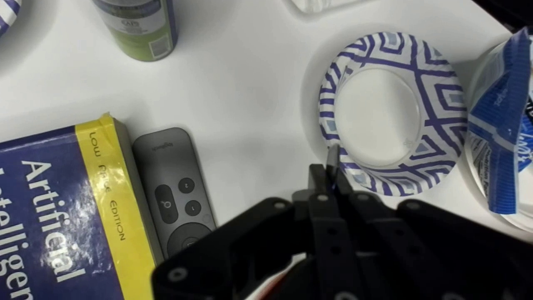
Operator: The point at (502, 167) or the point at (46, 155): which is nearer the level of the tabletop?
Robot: The point at (46, 155)
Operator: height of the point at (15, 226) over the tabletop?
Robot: 4.3 cm
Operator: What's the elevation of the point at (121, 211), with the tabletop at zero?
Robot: 4.3 cm
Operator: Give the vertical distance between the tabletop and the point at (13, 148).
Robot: 4.4 cm
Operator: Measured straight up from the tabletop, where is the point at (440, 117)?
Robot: 1.9 cm
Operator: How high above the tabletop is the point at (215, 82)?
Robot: 0.0 cm
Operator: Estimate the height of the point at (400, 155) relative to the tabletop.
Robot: 0.0 cm
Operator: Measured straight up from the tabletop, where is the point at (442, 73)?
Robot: 3.2 cm
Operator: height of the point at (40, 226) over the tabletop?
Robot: 4.3 cm
